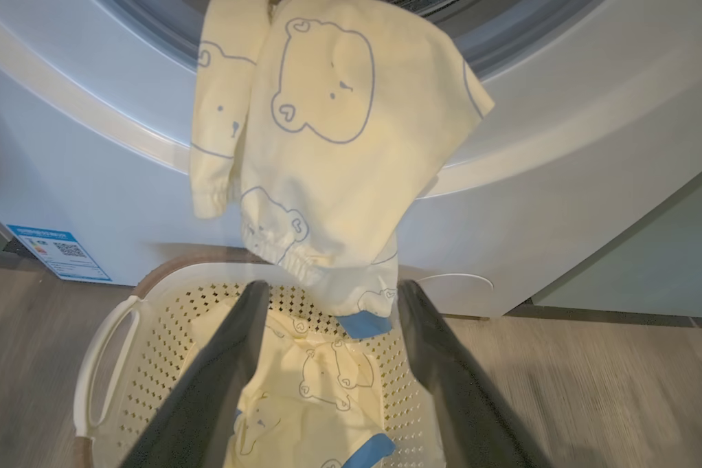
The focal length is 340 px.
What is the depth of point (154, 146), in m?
0.25
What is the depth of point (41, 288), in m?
0.46
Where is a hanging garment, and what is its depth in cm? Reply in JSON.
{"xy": [323, 137], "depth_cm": 19.4}
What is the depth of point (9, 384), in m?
0.39
